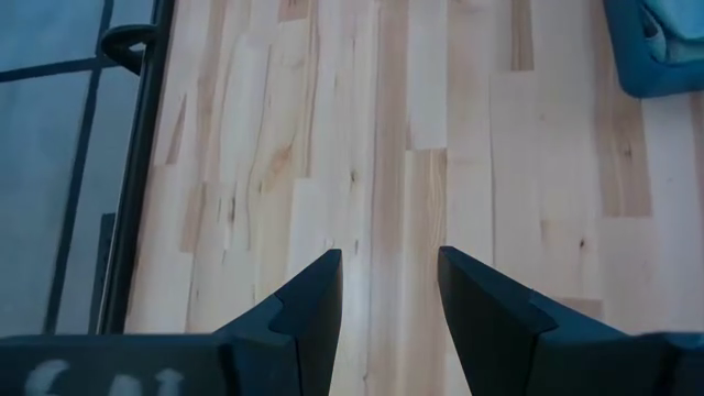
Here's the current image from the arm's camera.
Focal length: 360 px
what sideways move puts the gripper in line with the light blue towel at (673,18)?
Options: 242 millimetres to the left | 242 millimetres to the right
242 millimetres to the right
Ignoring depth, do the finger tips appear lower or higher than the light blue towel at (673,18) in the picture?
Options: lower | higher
lower
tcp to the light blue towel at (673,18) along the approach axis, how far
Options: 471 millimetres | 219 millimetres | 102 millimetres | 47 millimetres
219 millimetres
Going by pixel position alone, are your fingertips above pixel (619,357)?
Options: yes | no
yes
